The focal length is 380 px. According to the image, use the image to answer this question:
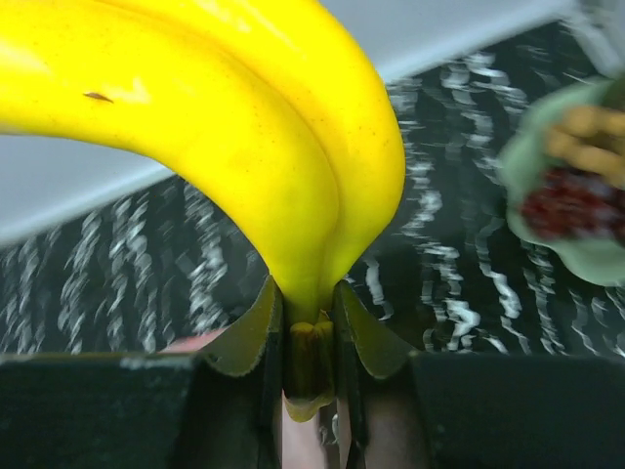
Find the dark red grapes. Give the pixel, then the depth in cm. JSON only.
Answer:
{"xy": [571, 200], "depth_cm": 34.5}

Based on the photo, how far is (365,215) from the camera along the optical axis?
0.400ft

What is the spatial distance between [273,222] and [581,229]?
363 millimetres

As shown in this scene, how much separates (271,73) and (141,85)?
3.2 centimetres

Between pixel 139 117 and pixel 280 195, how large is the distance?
0.038 meters

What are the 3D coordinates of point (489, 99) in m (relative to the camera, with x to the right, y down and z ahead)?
(0.234, -0.188, 0.511)

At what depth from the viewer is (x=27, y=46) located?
3.09 inches

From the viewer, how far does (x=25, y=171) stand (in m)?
0.630

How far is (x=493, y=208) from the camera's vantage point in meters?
0.465

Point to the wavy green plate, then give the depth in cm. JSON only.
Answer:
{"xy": [586, 258], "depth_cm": 37.4}

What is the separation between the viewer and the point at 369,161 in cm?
11.2

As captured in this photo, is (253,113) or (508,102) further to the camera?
(508,102)

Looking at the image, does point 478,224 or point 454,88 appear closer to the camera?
point 478,224

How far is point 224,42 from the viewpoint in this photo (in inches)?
3.73

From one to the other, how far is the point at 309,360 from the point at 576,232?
1.153ft

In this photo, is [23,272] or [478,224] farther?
[23,272]

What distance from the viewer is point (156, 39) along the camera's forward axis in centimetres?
8.6

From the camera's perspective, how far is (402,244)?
49.0cm

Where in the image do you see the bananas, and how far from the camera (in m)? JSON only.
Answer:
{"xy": [245, 128], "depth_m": 0.093}

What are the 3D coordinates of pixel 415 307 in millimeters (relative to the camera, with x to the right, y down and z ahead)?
(120, 83, 461)
